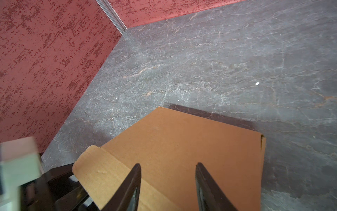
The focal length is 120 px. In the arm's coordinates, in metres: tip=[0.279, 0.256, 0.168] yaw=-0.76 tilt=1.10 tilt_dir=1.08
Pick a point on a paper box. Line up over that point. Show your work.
Paper box: at (182, 142)
Going straight down, the gripper lands at: (185, 173)
Offset right in the image ≈ -0.010 m
Offset up in the image ≈ 0.040 m
Image right, in the arm's axes = (cos(yaw), sin(yaw)) = (cos(-0.76), sin(-0.76)) = (0.725, -0.689)
Image up, in the arm's axes = (-sin(yaw), cos(yaw)) = (0.689, 0.725)
Move = offset right * image right + offset up * image up = -0.010 * (0.725, -0.689) + 0.040 * (0.689, 0.725) = (0.020, 0.036) m
New position = tip + move = (0.279, 0.256) + (0.020, 0.036) = (0.299, 0.292) m
Length of the move = sqrt(0.020^2 + 0.036^2) = 0.041 m
Lined up already (within 0.02 m)? 0.041 >= 0.02, so no
